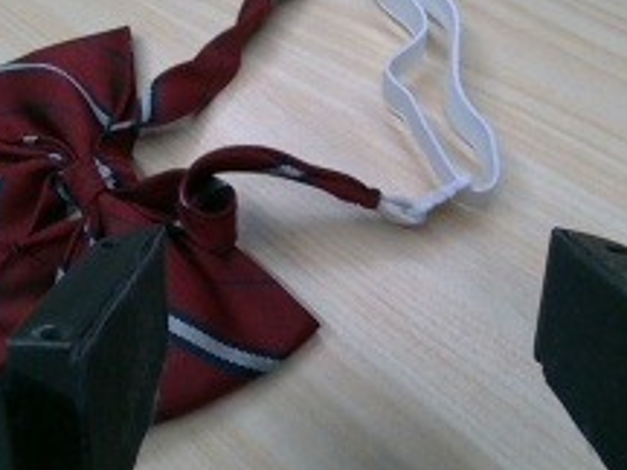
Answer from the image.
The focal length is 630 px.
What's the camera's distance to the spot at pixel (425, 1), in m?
about 0.202 metres
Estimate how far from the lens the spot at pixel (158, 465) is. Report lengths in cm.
about 13.9 centimetres
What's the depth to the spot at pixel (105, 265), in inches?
about 3.3 inches
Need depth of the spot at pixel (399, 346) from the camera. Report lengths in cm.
about 14.7 centimetres
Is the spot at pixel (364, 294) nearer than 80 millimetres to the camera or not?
no
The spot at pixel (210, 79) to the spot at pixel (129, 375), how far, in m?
about 0.123 metres
